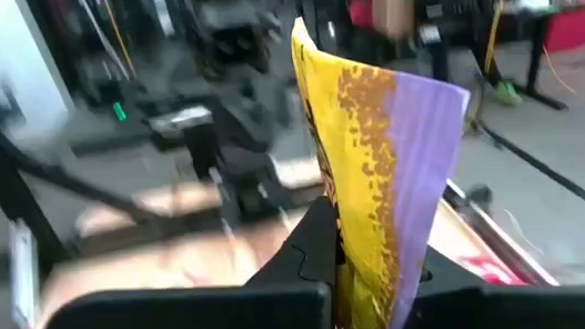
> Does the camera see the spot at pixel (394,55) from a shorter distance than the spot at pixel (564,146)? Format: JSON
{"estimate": false}
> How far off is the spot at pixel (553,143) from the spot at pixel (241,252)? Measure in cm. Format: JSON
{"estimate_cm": 242}
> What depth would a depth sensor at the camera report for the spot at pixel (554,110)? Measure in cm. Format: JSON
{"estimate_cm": 258}
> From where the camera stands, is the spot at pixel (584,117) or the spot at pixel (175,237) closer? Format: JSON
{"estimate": "spot at pixel (175,237)"}
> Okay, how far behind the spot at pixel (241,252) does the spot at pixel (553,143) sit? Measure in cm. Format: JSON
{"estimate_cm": 159}
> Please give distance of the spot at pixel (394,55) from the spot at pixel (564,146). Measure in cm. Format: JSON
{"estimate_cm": 186}
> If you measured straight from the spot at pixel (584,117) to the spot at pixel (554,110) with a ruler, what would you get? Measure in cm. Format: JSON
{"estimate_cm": 20}
